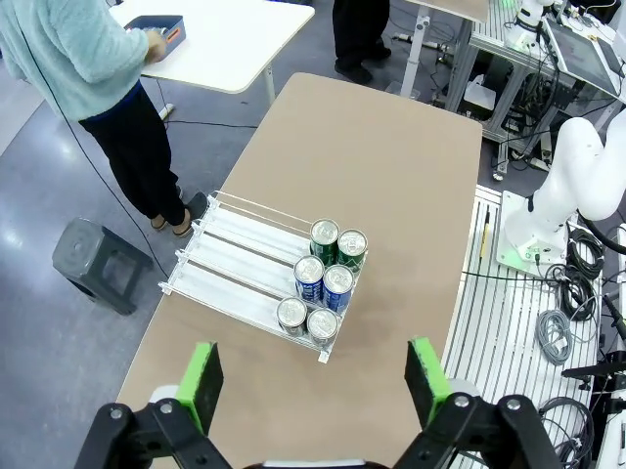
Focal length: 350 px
Q1. I'm trying to figure out if point [504, 27] or point [346, 287] is closer to the camera. Which?
A1. point [346, 287]

Q2. What is the true 3D distance from point [300, 237] to point [504, 27]?
A2. 65.3 inches

Q3. Can you tell if point [95, 389] is closer to the camera than point [131, 111]? Yes or no?
A3. no

Q4. ok so point [146, 105] and point [300, 237], which one is further away from the camera in this shot
A4. point [146, 105]

Q5. What's the distance from my viewpoint to point [368, 313]?
A5. 27.6 inches

